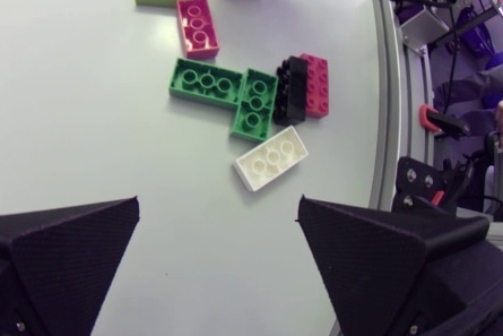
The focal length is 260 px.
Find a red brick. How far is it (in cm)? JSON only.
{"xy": [315, 84], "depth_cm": 24.5}
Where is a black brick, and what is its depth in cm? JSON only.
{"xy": [291, 89], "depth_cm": 22.6}
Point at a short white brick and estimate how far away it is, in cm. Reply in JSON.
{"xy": [270, 157], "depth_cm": 22.6}
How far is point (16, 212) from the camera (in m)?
0.198
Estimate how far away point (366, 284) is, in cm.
5.9
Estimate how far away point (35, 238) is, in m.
0.046
